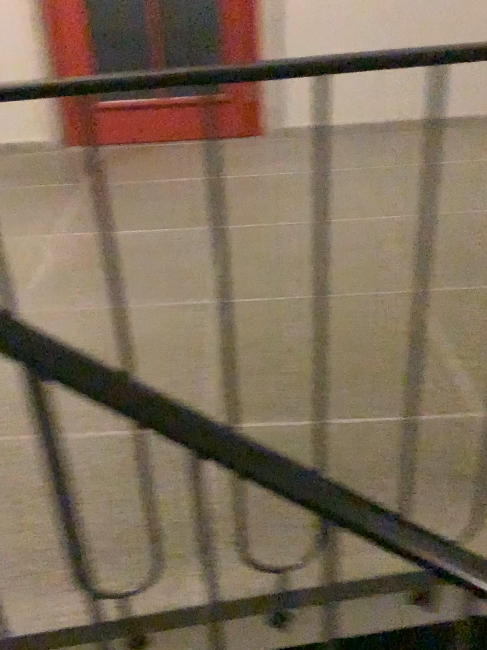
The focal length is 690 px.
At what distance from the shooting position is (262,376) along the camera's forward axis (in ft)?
6.21

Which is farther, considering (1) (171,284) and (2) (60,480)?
(1) (171,284)

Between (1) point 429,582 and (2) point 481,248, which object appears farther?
(2) point 481,248

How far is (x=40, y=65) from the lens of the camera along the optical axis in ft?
13.0

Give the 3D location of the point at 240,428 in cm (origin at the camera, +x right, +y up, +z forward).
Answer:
(-1, -25, 166)

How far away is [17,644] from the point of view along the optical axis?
1.03 metres

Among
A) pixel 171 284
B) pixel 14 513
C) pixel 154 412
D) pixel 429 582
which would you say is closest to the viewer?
pixel 154 412

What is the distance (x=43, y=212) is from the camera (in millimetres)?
3154

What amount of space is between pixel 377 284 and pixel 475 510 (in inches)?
42.7

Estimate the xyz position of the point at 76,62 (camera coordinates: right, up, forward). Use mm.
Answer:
(-937, 1473, 3915)

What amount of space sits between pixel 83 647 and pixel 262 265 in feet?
5.14

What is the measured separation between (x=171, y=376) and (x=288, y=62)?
1.04 m

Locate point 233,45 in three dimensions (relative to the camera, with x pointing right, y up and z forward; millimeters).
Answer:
(-56, 1538, 3858)

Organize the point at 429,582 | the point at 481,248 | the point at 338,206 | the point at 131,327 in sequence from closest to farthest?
1. the point at 429,582
2. the point at 131,327
3. the point at 481,248
4. the point at 338,206

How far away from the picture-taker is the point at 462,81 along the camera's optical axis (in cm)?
428

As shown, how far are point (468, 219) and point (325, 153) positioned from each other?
941mm

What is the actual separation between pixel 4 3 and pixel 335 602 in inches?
144

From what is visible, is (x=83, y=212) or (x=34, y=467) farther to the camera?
(x=83, y=212)

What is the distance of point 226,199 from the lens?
321cm

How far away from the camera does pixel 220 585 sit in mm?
1307

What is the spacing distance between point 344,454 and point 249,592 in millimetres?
430

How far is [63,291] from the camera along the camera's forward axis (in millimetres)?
2415

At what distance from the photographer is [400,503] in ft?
4.79
